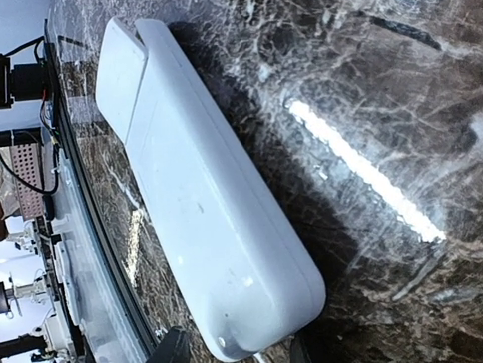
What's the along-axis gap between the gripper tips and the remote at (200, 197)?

Close to 0.7 in.

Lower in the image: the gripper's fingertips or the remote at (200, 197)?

In the image, the gripper's fingertips appear lower than the remote at (200, 197).

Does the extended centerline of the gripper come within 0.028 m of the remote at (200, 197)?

no

